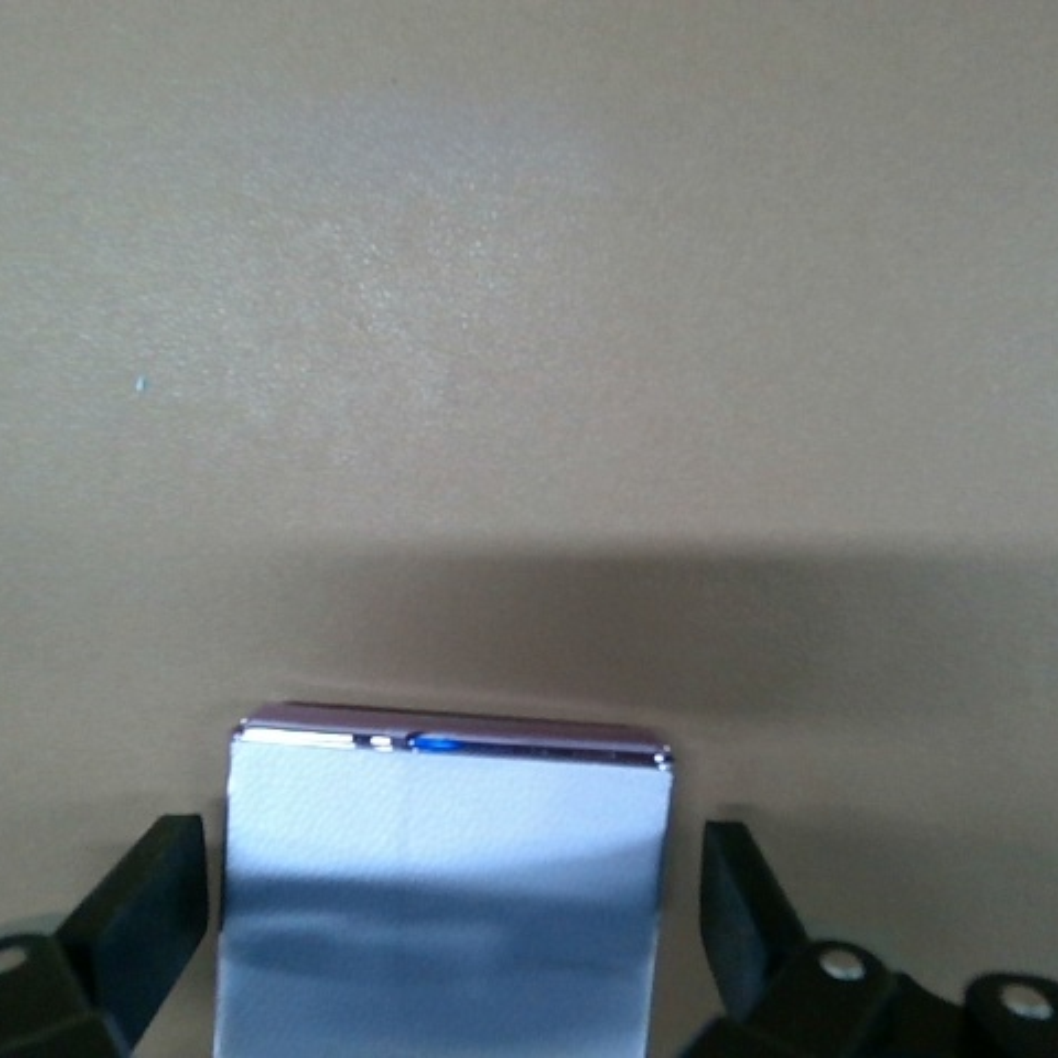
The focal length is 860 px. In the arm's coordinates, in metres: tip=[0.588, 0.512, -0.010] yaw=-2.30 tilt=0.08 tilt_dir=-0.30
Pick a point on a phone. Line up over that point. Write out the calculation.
Phone: pixel (448, 904)
Where the gripper would land: (463, 842)
Offset right in the image ≈ 0.000 m
Offset up in the image ≈ 0.000 m
Image right, in the arm's axes = (cos(yaw), sin(yaw)) = (cos(-2.30), sin(-2.30)) = (-0.666, -0.746)
Image up, in the arm's axes = (-sin(yaw), cos(yaw)) = (0.746, -0.666)
Move = offset right × image right + offset up × image up = 0.000 × (-0.666, -0.746) + 0.000 × (0.746, -0.666) = (0.000, 0.000) m
Goal = tip + move = (0.588, 0.512) + (0.000, 0.000) = (0.588, 0.512) m
Length of the move = √(0.000² + 0.000²) = 0.000 m
Lined up before the move (within 0.02 m)? 0.000 < 0.02, so yes
